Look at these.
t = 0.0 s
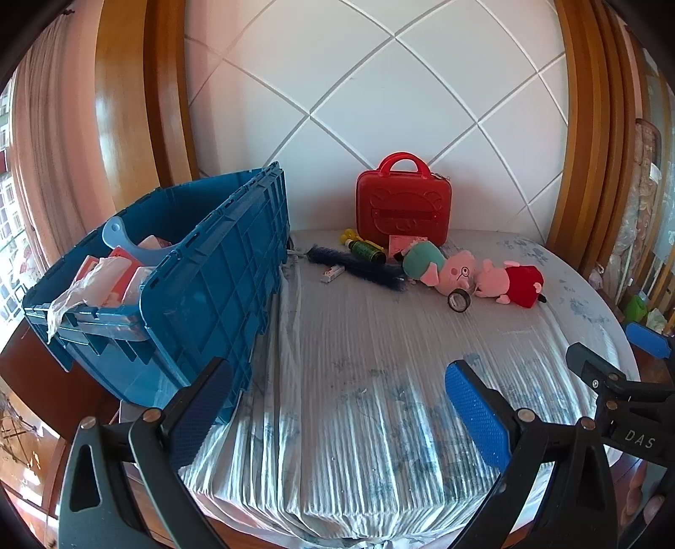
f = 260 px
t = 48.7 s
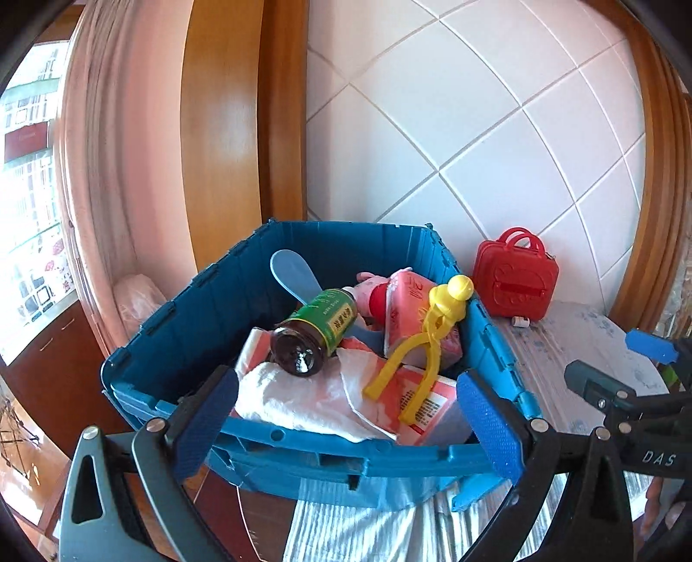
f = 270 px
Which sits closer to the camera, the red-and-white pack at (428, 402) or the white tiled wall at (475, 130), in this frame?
The closer one is the red-and-white pack.
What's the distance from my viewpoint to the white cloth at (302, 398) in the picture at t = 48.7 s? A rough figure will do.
Estimated at 19cm.
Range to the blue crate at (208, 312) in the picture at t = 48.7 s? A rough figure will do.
It's roughly 35cm from the lens.
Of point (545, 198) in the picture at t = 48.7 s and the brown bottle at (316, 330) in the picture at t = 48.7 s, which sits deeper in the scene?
point (545, 198) in the picture at t = 48.7 s
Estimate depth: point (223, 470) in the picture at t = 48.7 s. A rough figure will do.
27cm from the camera.
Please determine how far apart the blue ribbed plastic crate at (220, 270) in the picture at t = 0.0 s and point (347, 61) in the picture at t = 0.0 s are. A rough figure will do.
It's about 78cm.
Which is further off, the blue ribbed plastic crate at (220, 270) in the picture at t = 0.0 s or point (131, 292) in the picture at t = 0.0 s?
the blue ribbed plastic crate at (220, 270) in the picture at t = 0.0 s
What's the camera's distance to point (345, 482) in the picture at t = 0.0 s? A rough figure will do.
That's 29cm.
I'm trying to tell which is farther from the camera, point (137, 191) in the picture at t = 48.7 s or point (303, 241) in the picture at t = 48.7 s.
The more distant is point (137, 191) in the picture at t = 48.7 s.
